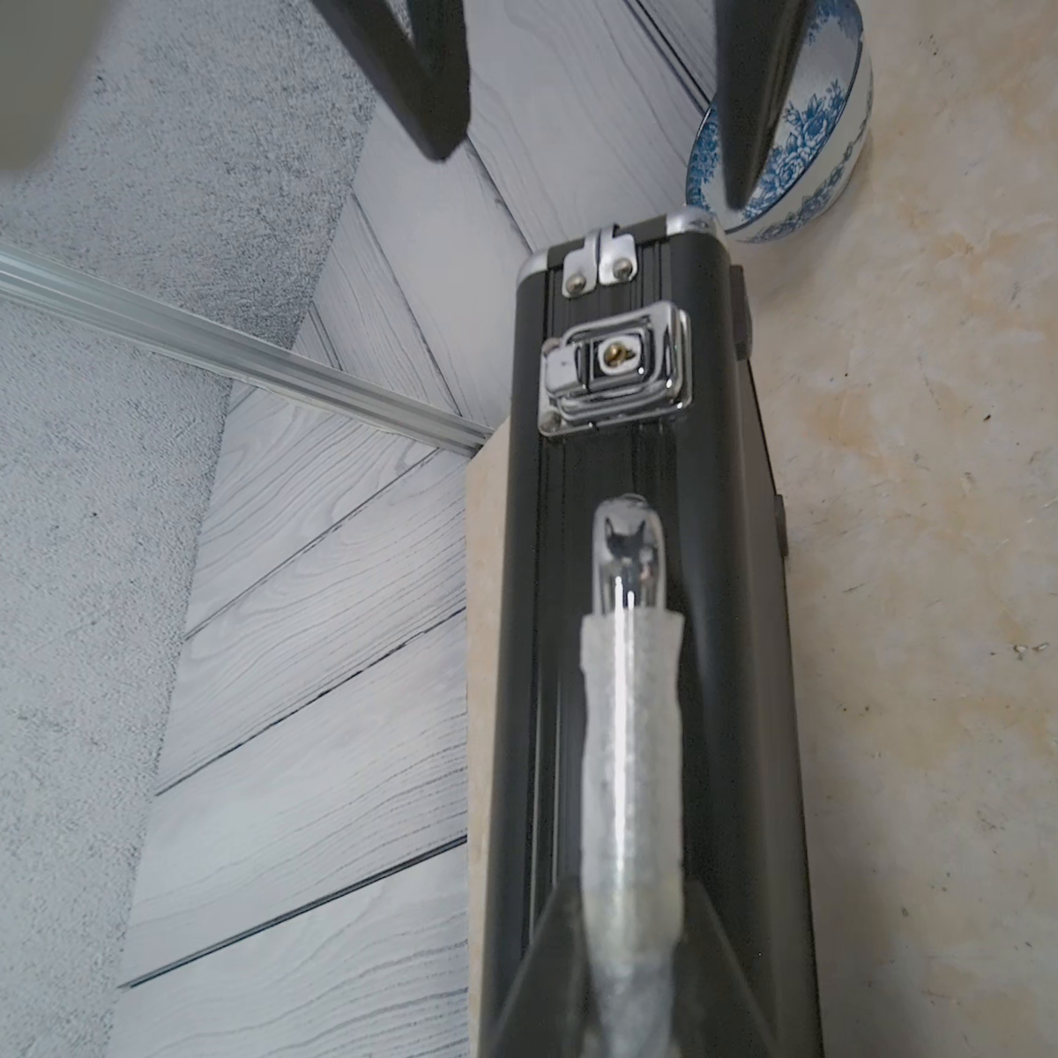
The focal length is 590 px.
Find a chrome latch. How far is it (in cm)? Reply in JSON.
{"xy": [616, 368], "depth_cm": 14.4}
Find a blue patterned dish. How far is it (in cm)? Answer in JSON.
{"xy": [828, 108], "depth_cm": 29.9}
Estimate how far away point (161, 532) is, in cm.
54.2
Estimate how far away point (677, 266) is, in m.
0.154
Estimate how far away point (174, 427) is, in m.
0.576
